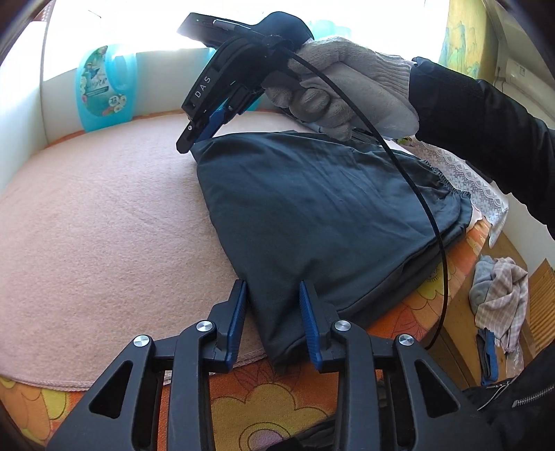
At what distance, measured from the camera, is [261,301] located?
118 mm

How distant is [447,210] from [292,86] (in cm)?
28.6

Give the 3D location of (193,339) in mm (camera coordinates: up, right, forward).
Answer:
(-40, -30, 68)

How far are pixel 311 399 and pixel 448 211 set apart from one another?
0.320 meters

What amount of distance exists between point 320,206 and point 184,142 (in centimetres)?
16.3

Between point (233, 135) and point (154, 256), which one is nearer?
point (154, 256)

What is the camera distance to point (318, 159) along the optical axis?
26.1 cm

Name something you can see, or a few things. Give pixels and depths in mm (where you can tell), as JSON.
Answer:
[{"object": "black sleeve", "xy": [486, 138]}, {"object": "orange flowered cover", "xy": [263, 392], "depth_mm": 92}, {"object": "peach fleece blanket", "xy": [103, 215], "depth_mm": 162}, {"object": "dark slate-grey folded pants", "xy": [322, 207], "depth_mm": 195}, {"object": "turquoise detergent bottle", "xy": [101, 90]}]

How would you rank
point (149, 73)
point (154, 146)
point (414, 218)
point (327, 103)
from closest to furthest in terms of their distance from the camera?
1. point (327, 103)
2. point (414, 218)
3. point (154, 146)
4. point (149, 73)

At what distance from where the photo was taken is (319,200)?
0.201m

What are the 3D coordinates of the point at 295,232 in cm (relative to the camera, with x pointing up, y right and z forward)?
(-0.1, 1.7, 16.5)

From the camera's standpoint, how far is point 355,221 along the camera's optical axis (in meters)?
0.191

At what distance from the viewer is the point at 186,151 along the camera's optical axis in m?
0.224

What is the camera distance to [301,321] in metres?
0.112

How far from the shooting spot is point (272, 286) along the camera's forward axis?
4.95 inches

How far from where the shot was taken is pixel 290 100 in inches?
6.53

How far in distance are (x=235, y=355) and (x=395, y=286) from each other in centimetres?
13.4

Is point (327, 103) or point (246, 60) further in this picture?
point (327, 103)
